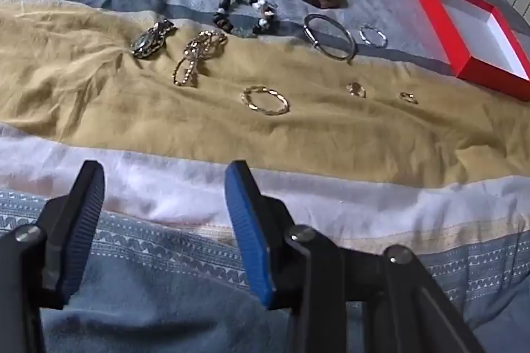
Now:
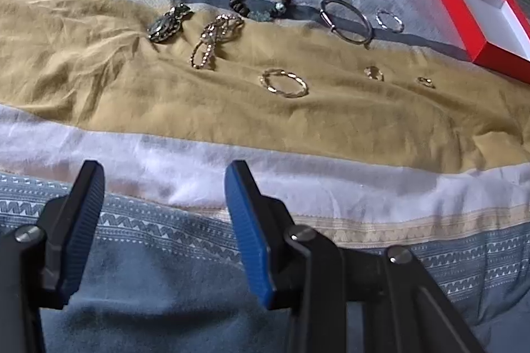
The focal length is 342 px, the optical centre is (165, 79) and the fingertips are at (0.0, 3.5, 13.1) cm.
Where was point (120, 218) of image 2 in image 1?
[102, 233]
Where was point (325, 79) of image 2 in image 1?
[307, 96]
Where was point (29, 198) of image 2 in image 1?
[14, 212]
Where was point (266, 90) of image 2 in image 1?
[247, 107]
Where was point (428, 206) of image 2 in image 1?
[408, 221]
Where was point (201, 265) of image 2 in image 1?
[181, 279]
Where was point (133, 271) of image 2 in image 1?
[115, 284]
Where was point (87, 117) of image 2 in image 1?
[70, 133]
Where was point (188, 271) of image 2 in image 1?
[168, 285]
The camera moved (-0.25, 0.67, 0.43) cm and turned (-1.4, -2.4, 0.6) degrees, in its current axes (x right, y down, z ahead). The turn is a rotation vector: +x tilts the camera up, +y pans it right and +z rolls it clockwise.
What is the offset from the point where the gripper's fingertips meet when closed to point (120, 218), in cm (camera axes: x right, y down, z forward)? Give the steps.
Same point in image 1: (102, 233)
Lens distortion: too large to triangulate
Depth ≈ 17.4 cm
Right of the camera ≈ -2.4 cm
Down from the camera ≈ 7.6 cm
Offset = (right, down, depth) - fingertips = (-2.4, 7.6, 17.4) - (0.0, 3.5, 13.1) = (-2.4, 4.1, 4.3) cm
Between the fingers? no
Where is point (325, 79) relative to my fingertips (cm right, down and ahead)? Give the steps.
Same point in image 1: (307, 96)
Lens distortion: too large to triangulate
Depth ≈ 27.1 cm
Right of the camera ≈ 13.8 cm
Down from the camera ≈ 0.0 cm
Offset = (right, down, depth) - fingertips = (13.8, 0.0, 27.1) - (0.0, 3.5, 13.1) = (13.8, -3.5, 14.0) cm
Between the fingers? no
